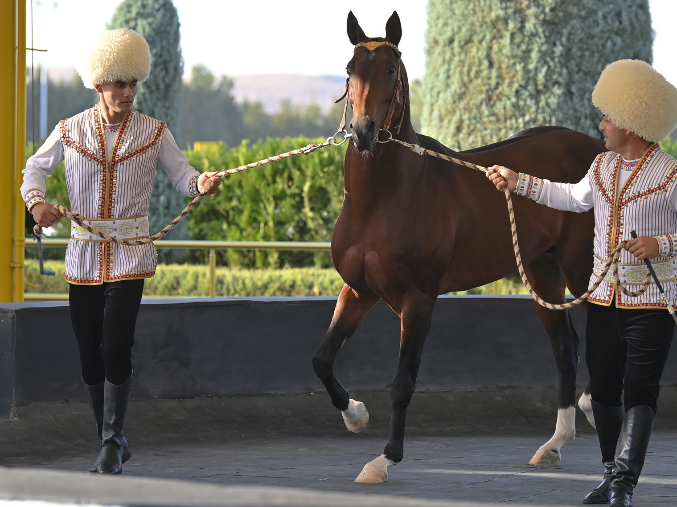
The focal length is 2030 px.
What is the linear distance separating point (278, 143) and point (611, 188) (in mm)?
20177

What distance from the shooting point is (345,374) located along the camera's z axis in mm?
12425

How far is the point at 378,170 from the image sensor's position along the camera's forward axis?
9.50 meters

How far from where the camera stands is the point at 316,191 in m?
25.9

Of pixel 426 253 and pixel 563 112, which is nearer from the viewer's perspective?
pixel 426 253

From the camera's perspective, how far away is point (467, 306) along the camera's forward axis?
12.7m

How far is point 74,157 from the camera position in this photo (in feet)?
29.4

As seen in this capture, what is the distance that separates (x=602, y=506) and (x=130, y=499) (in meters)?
5.28

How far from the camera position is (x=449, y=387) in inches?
498

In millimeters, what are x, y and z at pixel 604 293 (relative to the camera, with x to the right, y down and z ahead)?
(1033, 156, 7886)

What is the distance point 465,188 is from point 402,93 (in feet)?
2.88

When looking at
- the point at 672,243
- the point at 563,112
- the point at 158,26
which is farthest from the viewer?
the point at 158,26

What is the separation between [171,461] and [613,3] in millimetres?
14167

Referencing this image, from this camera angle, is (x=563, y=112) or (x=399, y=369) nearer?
(x=399, y=369)

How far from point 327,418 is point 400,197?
2.80 meters

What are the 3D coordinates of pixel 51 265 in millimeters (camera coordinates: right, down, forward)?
(-3719, 161, 26351)

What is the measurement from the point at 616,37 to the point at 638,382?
1591 cm

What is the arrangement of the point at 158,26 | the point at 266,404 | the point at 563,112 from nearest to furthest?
the point at 266,404
the point at 563,112
the point at 158,26

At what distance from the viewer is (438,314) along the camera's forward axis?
12.7 meters

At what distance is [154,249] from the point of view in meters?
9.21

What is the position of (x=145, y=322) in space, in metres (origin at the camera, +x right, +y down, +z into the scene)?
(-1.09, 0.39, 11.49)

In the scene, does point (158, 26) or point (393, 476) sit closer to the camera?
point (393, 476)

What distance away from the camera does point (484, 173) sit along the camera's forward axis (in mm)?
10558
